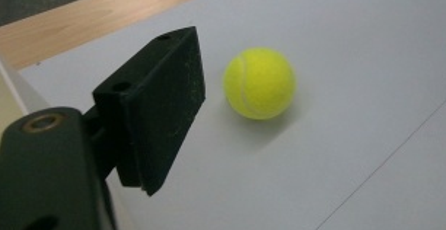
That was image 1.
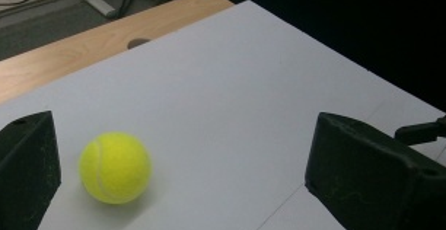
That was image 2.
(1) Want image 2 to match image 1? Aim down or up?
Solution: down
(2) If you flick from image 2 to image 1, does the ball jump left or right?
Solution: right
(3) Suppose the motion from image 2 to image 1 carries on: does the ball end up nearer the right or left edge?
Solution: right
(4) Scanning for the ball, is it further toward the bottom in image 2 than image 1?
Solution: yes
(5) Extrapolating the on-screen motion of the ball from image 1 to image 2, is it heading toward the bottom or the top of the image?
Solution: the bottom
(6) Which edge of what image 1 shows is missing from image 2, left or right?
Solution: left
